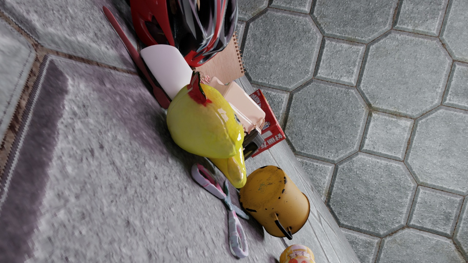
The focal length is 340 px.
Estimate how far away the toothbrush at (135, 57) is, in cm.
51.1
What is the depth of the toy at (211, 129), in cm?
49.4
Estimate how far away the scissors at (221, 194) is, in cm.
50.0
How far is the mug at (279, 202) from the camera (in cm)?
60.0
